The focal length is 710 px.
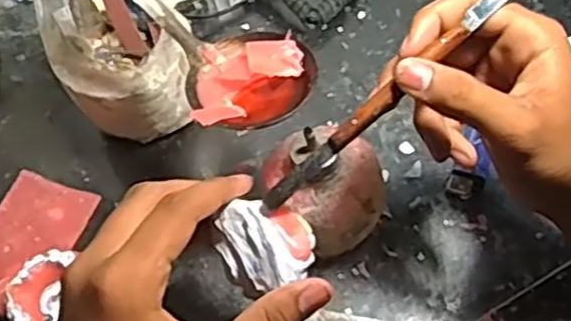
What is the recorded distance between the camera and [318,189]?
0.420 metres

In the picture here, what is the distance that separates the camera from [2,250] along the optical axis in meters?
0.476

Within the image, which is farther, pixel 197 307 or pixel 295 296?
pixel 197 307

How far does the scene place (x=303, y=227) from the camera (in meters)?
0.367

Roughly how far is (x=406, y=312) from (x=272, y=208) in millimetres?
118

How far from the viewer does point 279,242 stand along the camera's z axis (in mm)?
357

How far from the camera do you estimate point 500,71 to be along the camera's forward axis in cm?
35.9

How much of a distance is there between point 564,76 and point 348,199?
0.478 ft

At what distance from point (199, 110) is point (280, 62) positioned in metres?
0.054

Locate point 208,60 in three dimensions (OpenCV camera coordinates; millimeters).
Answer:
(-42, -58, 418)

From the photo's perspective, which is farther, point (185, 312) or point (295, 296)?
point (185, 312)

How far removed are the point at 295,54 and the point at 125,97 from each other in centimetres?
11.8

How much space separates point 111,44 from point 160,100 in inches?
1.93

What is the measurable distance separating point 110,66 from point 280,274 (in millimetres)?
204

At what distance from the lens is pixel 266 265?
1.165 feet

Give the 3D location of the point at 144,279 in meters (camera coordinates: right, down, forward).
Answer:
(-0.059, 0.051, 0.323)

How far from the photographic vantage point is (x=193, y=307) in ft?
1.467

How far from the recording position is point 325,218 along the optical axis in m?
0.420

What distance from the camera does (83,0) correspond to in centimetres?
46.5

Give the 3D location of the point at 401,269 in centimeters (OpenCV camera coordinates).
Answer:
(7.3, 6.8, 44.1)
